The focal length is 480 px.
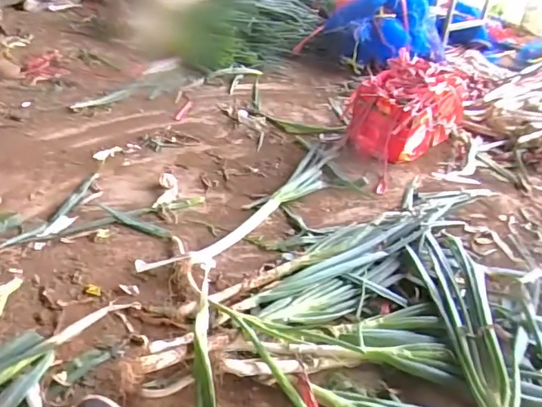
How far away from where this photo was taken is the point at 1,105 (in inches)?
76.23

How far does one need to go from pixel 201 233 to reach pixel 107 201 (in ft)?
1.052

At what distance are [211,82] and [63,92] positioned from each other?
0.646 meters

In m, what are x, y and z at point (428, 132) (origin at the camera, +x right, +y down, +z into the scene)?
(0.573, -0.259, 1.763)

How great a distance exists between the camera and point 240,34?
2.594 meters

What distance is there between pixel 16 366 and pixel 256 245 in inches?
25.31

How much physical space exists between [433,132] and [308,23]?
1.323 m

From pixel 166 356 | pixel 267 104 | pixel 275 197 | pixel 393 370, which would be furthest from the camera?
pixel 267 104

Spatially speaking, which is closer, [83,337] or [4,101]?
[83,337]

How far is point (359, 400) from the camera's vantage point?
0.956 meters

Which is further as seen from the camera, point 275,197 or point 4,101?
point 4,101

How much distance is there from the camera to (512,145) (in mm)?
1801

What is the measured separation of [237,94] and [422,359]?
1.510m

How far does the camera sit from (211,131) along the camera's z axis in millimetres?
1902

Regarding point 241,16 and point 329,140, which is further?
point 241,16

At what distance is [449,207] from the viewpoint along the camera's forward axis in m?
1.515

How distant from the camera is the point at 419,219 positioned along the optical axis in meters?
1.378

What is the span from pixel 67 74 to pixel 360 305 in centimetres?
183.0

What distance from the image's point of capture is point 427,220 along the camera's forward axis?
4.591 ft

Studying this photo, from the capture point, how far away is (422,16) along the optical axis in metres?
2.490

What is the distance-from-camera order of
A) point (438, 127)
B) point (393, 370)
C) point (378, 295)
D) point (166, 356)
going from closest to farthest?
1. point (166, 356)
2. point (393, 370)
3. point (378, 295)
4. point (438, 127)

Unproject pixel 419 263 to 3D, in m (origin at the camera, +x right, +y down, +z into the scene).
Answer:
(0.384, 0.156, 1.254)

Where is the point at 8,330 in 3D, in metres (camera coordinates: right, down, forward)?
(-0.557, 0.270, 1.029)
